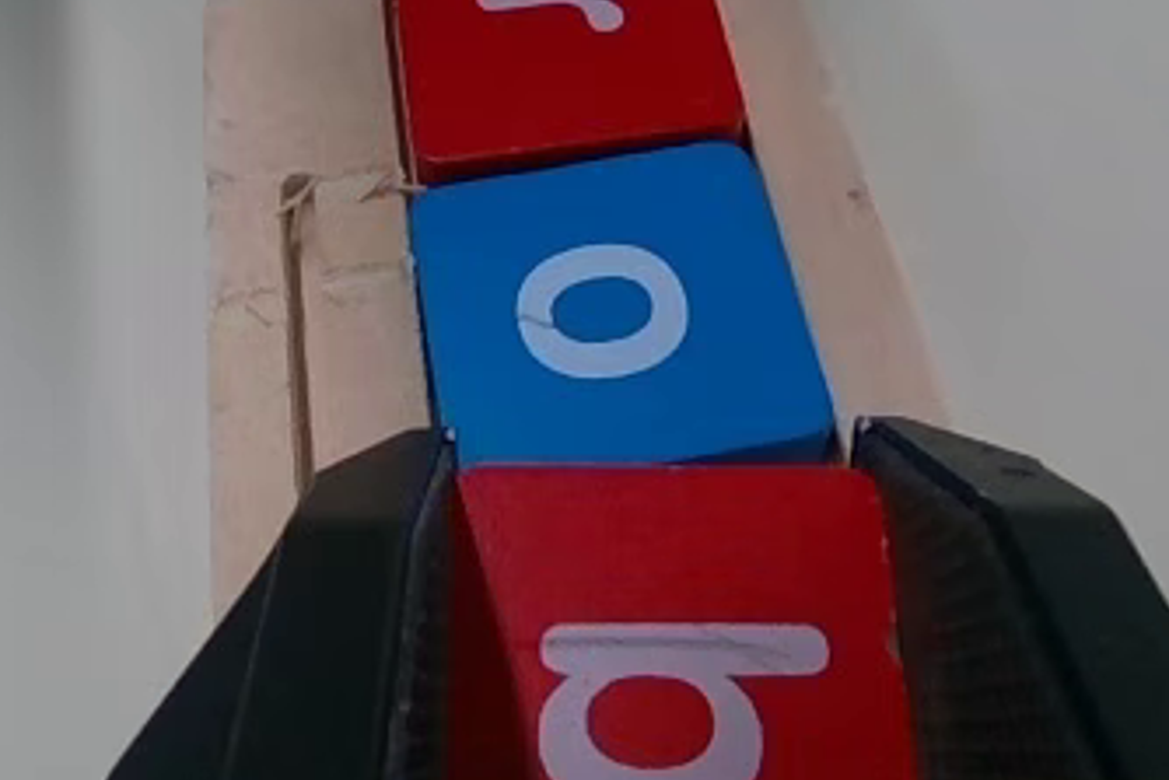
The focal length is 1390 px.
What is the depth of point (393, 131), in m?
0.13
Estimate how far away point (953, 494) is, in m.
0.09
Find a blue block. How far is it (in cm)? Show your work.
Location: (614, 316)
Endpoints: (427, 347), (797, 295)
Apparent size = sqrt((797 - 427)^2 + (347 - 295)^2) = 374 px
True size: about 3.1 cm
Distance from the camera = focal length * true size / apparent size = 1390 * 3.1 / 374 = 11.5 cm
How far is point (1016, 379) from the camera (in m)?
0.12
